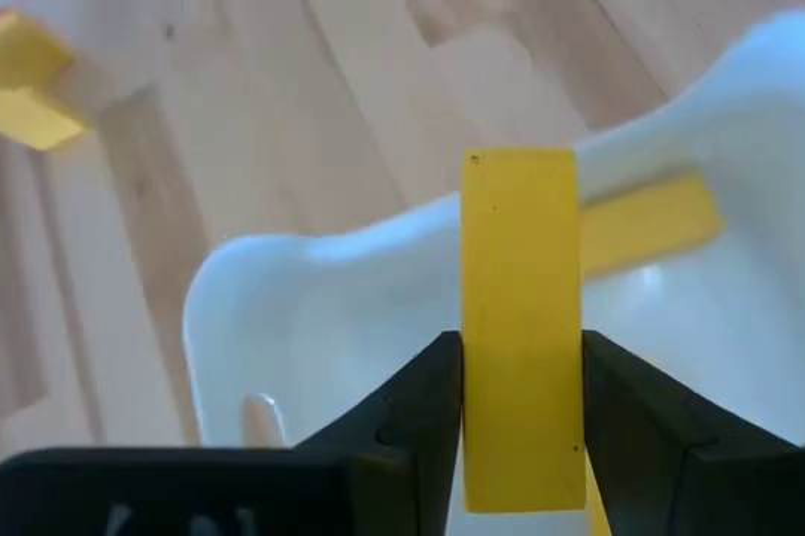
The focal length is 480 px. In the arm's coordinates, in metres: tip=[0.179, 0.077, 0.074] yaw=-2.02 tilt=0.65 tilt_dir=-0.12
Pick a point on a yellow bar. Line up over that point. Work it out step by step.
Yellow bar: at (521, 319)
Where the gripper would land: (517, 352)
Error right in the image: about 0.003 m
Error up in the image: about 0.006 m
Image right, in the arm's axes = (cos(yaw), sin(yaw)) = (cos(-2.02), sin(-2.02)) = (-0.434, -0.901)
Image up, in the arm's axes = (-sin(yaw), cos(yaw)) = (0.901, -0.434)
Move = error right * image right + error up * image up = 0.003 * (-0.434, -0.901) + 0.006 * (0.901, -0.434) = (0.004, -0.005) m
New position = tip + move = (0.179, 0.077) + (0.004, -0.005) = (0.183, 0.072) m
Length of the move = sqrt(0.004^2 + (-0.005)^2) = 0.006 m
Lined up before moving (within 0.02 m)? 0.006 < 0.02, so yes
